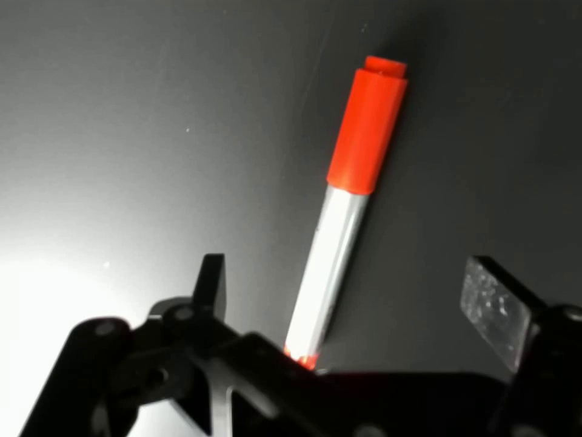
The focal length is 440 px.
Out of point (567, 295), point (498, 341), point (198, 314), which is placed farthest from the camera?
point (567, 295)

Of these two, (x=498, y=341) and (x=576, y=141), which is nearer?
(x=498, y=341)

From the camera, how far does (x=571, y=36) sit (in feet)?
0.549

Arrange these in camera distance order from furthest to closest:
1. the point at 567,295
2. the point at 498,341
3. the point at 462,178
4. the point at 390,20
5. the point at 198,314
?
the point at 567,295
the point at 462,178
the point at 390,20
the point at 498,341
the point at 198,314

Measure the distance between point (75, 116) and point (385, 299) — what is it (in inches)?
6.24

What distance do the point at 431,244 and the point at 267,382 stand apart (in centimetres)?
13.5

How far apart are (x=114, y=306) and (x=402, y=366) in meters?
0.146

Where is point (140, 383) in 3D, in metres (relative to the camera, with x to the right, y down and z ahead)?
(-0.038, 0.042, 0.110)

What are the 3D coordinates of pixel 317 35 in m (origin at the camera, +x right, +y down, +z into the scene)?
(0.010, -0.068, 0.167)

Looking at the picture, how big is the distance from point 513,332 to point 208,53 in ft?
0.463

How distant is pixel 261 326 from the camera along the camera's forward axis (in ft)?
0.714

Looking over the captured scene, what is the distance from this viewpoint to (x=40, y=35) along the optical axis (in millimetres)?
167

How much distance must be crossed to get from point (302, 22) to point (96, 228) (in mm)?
125

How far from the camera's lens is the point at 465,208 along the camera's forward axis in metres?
0.193

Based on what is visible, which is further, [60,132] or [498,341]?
[60,132]

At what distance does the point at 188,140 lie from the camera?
0.598ft

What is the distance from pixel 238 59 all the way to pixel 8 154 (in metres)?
0.108

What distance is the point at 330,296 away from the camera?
0.194 metres

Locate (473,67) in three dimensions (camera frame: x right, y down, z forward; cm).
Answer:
(6.8, -5.6, 17.1)

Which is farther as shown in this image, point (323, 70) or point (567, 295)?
point (567, 295)

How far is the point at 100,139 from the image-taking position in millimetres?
182

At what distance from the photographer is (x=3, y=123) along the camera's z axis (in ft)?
0.591

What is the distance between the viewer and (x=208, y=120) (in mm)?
179
